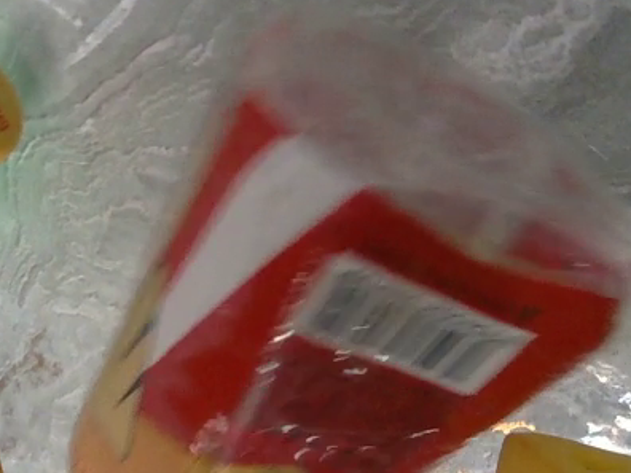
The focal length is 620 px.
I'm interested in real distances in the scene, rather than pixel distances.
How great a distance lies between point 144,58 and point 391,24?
5.8 centimetres

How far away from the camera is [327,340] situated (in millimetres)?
69

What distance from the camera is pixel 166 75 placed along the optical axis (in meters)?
0.142

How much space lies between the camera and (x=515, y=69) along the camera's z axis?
117 millimetres

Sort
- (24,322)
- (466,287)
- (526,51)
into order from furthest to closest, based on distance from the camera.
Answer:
1. (24,322)
2. (526,51)
3. (466,287)

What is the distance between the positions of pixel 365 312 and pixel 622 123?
0.072m

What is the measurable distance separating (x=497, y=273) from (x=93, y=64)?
0.119 meters

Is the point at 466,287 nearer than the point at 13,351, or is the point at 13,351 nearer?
the point at 466,287

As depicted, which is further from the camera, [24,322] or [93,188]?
[24,322]

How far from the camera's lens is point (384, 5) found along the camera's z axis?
0.122 metres

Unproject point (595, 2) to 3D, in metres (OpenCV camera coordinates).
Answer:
(0.047, -0.040, 0.111)

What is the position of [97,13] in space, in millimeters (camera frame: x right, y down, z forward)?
(-52, -54, 144)

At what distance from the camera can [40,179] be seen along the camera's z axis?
0.163 m

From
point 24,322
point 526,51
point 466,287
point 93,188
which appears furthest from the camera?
point 24,322

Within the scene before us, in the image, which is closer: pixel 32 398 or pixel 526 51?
pixel 526 51

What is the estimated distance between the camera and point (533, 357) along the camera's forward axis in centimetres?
7.3

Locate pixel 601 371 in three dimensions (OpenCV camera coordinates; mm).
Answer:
(54, 26, 126)

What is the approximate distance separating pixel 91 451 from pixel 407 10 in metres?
0.098

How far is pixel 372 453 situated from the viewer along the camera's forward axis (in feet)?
0.257

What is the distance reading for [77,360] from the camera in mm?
175

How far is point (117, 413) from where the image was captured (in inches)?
3.56

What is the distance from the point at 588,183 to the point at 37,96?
131 millimetres
